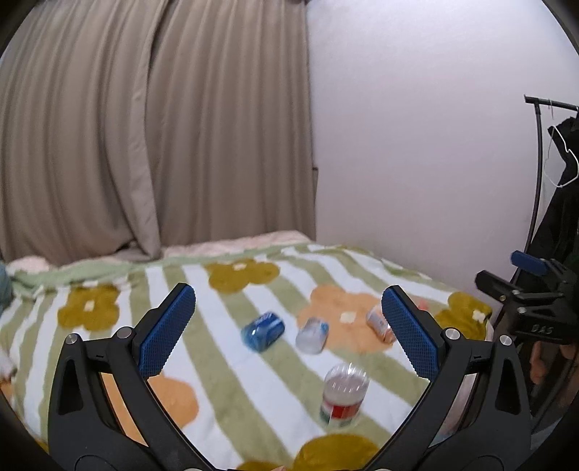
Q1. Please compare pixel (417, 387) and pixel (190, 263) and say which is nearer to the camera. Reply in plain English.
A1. Pixel (417, 387) is closer to the camera.

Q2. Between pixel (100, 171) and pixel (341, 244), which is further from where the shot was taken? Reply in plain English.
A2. Pixel (341, 244), by depth.

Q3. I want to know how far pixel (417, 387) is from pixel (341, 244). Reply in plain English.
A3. approx 3.1 ft

